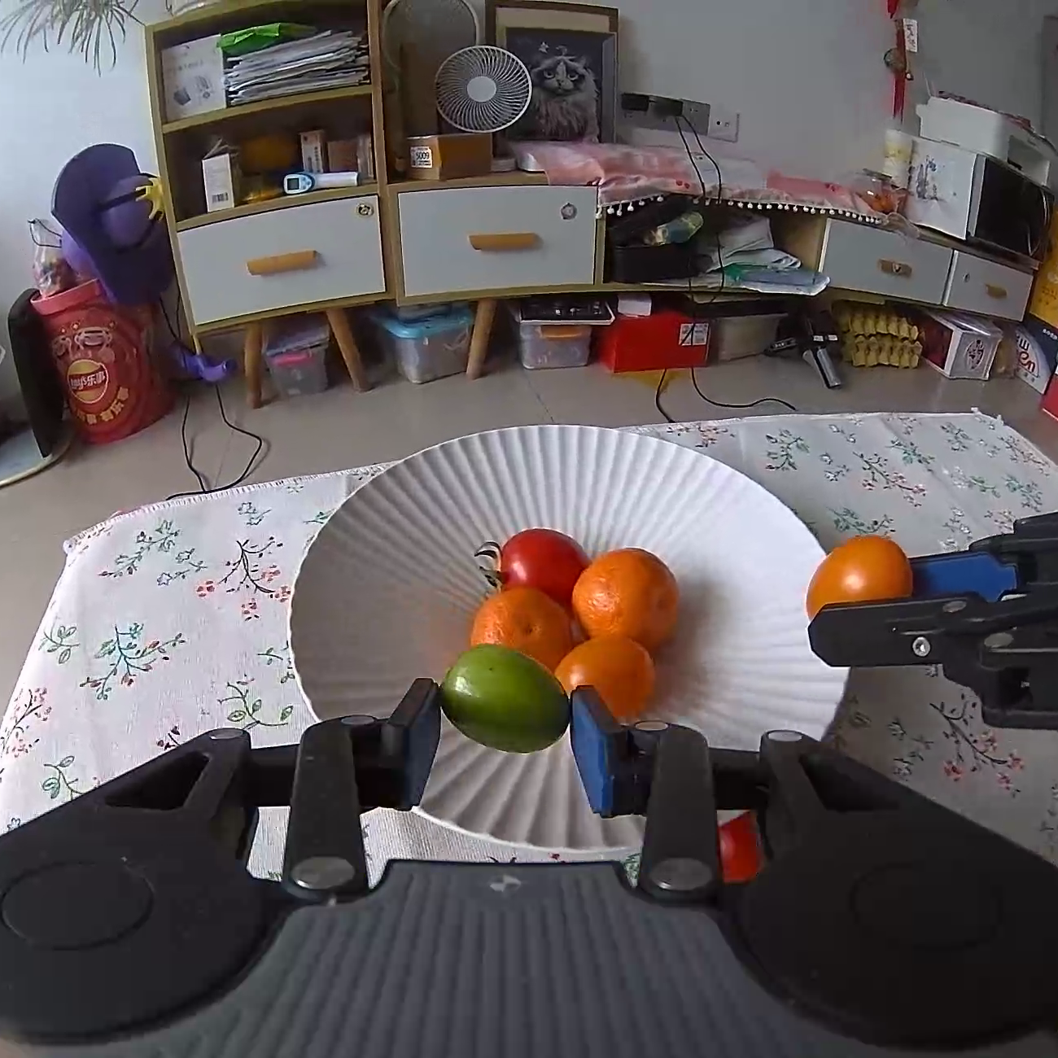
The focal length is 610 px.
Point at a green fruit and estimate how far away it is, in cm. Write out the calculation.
Position in the image: (501, 696)
Edge pixels: (485, 744), (528, 657)
Apparent size = sqrt((528 - 485)**2 + (744 - 657)**2) = 97 px
True size ~ 2.5 cm
Depth = focal length * true size / apparent size = 610 * 2.5 / 97 = 15.7 cm
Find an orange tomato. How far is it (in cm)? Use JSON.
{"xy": [867, 567], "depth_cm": 15.0}
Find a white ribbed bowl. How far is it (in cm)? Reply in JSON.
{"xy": [388, 596], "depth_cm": 23.9}
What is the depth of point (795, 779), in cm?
8.0
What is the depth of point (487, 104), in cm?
90.2
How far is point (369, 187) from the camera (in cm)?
86.9
